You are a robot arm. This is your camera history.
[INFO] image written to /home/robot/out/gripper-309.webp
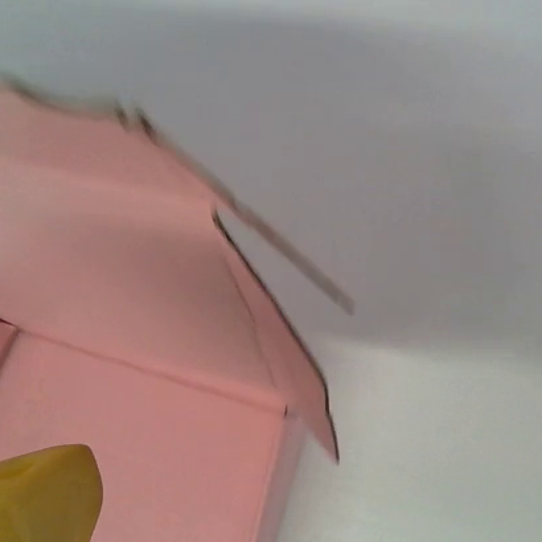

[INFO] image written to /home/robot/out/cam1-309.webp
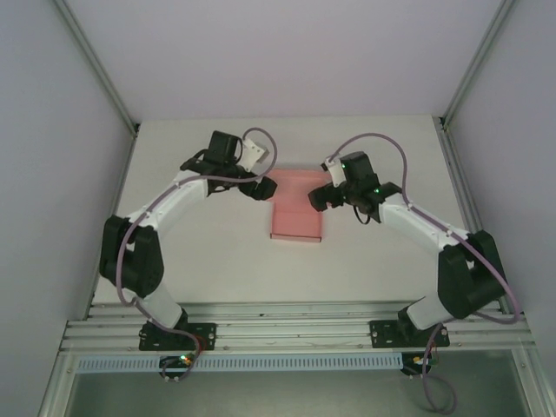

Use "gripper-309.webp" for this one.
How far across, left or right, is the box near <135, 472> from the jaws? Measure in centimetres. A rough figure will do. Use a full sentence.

To line the gripper up with the box near <135, 472>, it needs to move 9 cm to the left.

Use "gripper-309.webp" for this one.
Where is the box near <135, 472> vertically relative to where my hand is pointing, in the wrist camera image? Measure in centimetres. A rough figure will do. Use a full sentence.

From the hand camera's perspective, the box near <135, 472> is offset from the gripper centerline by 10 cm down.

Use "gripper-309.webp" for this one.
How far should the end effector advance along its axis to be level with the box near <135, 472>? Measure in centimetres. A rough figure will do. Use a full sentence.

For the fingertips to be even with the box near <135, 472>, the arm must advance 9 cm.

